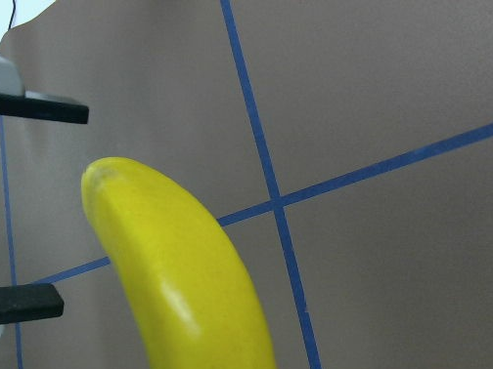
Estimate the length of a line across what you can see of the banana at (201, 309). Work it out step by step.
Real span ≈ 3.7 cm
Opposite edges: (140, 330), (254, 291)
Span in pixels = √((254 − 140)² + (330 − 291)²) = 120 px
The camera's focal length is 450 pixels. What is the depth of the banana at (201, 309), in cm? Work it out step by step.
Depth = focal length × real span ÷ span in pixels = 450 × 3.7 ÷ 120 = 13.9 cm
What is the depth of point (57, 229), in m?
0.601
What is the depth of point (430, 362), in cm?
34.7
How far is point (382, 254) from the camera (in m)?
0.374
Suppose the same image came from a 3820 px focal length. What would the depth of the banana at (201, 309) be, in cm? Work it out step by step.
Depth = focal length × real span ÷ span in pixels = 3820 × 3.7 ÷ 120 = 117.8 cm
